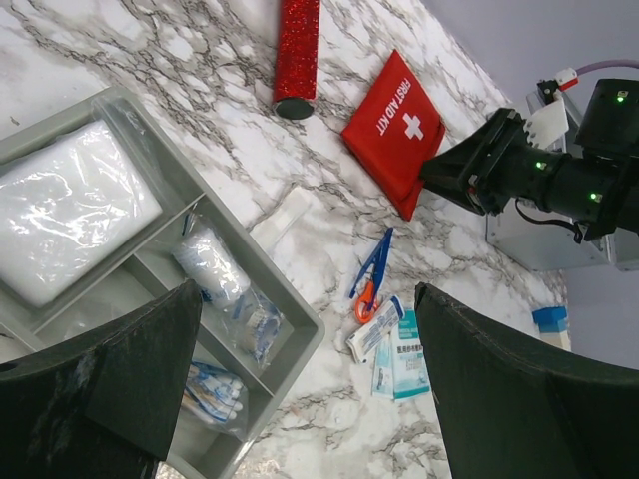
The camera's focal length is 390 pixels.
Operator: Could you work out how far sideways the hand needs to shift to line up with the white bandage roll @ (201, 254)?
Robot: 3.0 inches left
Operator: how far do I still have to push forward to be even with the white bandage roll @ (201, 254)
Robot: 3.3 inches
